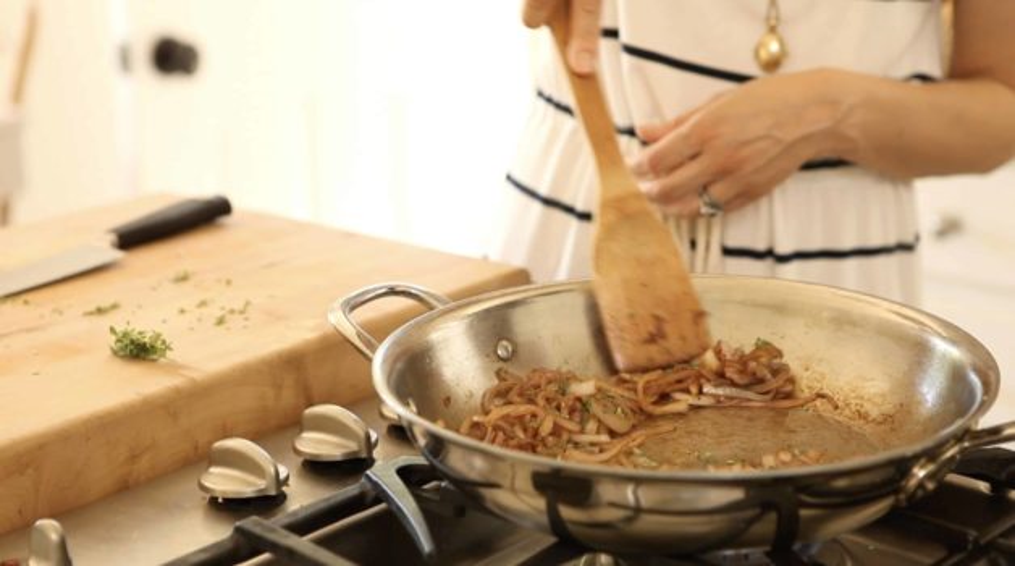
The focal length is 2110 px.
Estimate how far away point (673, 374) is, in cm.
115.9
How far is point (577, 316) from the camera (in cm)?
119.1
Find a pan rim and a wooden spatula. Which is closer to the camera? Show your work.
Pan rim: pixel (695, 477), depth ≈ 93.0 cm
Wooden spatula: pixel (634, 251), depth ≈ 119.9 cm
Comparison: 93.0 < 119.9
Closer to the camera: pan rim
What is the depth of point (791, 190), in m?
1.47
